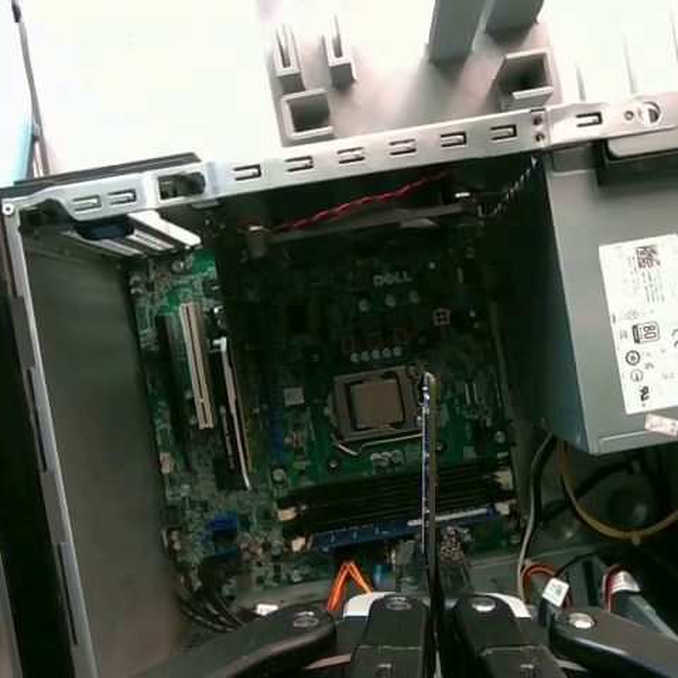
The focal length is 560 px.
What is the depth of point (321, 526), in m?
0.383
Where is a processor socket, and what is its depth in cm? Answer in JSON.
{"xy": [375, 404], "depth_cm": 38.7}
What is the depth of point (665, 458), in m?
0.392
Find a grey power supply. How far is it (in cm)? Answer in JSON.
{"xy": [636, 312], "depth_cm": 25.4}
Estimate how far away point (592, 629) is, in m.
0.105
